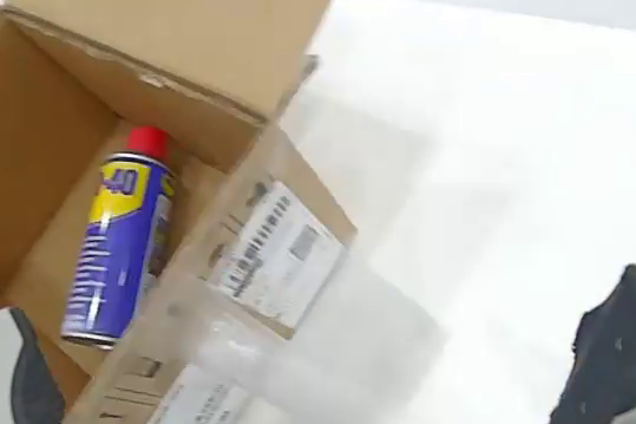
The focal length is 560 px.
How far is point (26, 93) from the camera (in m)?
0.486
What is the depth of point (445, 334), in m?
0.405
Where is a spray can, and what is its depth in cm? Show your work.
Location: (126, 228)
Edges: (87, 227), (165, 247)
Apparent size = sqrt((165 - 87)**2 + (247 - 227)**2) = 81 px
True size ~ 6.4 cm
Distance from the camera = focal length * true size / apparent size = 560 * 6.4 / 81 = 44.2 cm
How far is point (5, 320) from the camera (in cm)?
10.9
